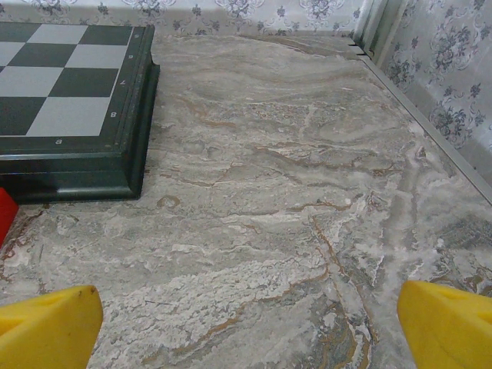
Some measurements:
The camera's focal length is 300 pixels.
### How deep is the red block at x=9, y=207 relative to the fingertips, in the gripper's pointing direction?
8.6 centimeters

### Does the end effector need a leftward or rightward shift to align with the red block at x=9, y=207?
Left

